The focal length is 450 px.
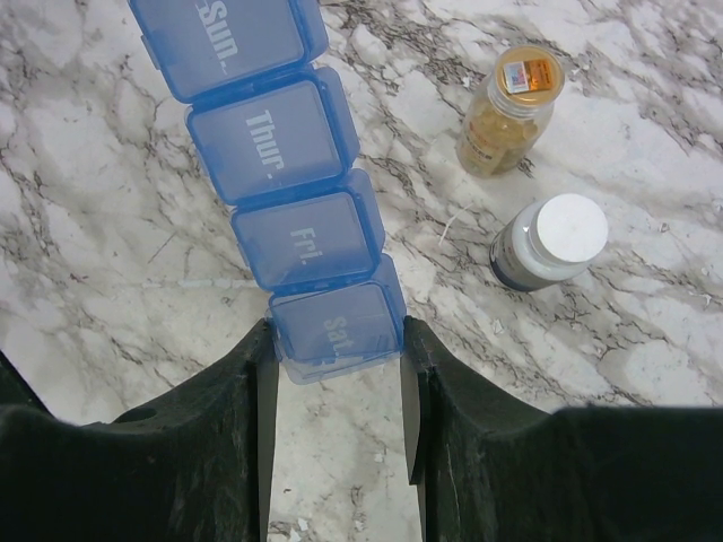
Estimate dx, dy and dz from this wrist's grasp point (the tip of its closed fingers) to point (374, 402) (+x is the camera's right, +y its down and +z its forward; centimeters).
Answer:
(1.4, 7.2, 16.1)

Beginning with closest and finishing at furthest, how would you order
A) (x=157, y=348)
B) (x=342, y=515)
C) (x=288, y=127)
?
(x=288, y=127), (x=342, y=515), (x=157, y=348)

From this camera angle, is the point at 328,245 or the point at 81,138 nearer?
the point at 328,245

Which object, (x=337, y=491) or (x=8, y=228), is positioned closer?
(x=337, y=491)

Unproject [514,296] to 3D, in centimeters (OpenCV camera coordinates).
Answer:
(10.8, 1.7, 31.9)

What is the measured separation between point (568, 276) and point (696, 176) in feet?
0.544

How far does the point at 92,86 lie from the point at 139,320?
0.198 meters

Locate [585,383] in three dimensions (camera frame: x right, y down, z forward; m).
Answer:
(0.155, 0.077, 0.307)

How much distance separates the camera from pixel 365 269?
0.415 feet

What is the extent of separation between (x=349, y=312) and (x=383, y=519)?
8.96 inches

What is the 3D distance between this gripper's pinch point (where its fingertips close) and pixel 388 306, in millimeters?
24

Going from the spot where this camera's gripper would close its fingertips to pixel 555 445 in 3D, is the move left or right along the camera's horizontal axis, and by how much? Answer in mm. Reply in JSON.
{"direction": "right", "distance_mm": 26}

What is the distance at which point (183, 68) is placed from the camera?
11.0cm

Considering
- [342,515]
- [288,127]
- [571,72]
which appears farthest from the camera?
[571,72]

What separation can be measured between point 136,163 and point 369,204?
29.1 cm

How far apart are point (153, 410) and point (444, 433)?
0.053m

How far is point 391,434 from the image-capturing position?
0.306 m

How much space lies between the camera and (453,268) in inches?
12.74

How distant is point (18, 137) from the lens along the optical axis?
35.4cm

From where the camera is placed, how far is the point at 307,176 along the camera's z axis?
0.387 ft

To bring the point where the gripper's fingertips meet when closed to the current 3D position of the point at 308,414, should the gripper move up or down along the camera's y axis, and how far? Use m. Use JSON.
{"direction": "down", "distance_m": 0.081}

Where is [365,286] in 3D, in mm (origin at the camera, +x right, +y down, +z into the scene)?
(1, 4, 128)

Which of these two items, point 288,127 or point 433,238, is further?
point 433,238

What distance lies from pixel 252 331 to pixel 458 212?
0.767 feet

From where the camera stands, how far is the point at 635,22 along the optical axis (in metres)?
0.351

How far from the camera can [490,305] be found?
1.044 ft

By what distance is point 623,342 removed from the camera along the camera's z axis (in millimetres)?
311
